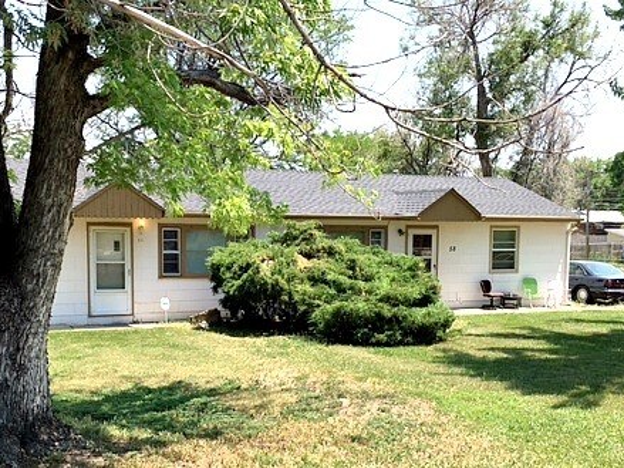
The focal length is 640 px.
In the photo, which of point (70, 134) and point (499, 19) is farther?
point (70, 134)

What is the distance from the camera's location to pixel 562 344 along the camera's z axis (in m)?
12.8

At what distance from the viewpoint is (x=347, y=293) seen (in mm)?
13358

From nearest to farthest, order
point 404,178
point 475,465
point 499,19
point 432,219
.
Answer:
1. point 499,19
2. point 475,465
3. point 432,219
4. point 404,178

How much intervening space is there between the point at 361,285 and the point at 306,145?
7.93 m

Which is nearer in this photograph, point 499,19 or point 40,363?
point 499,19

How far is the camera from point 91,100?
5569mm

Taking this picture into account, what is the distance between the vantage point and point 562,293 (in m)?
20.8

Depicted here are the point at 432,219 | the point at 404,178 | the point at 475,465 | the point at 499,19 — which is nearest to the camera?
the point at 499,19

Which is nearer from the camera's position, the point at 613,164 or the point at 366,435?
the point at 366,435

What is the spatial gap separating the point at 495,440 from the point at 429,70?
11.6ft

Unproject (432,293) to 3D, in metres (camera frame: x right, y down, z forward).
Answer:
(2.50, 1.24, 13.54)

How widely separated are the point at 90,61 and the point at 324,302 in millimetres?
8826

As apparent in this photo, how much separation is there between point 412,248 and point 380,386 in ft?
34.6

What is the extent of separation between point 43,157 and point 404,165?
3159cm

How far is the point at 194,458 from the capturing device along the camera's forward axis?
5522mm

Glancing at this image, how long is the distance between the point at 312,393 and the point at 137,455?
2966 millimetres

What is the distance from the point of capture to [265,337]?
517 inches

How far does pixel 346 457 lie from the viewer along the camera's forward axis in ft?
18.2

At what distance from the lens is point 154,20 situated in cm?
334

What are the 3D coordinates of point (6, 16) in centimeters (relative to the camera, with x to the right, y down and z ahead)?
(-221, -157, 455)

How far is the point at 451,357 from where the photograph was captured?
11.1 m

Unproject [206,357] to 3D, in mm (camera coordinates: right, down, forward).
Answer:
(-1783, 2094, 10840)
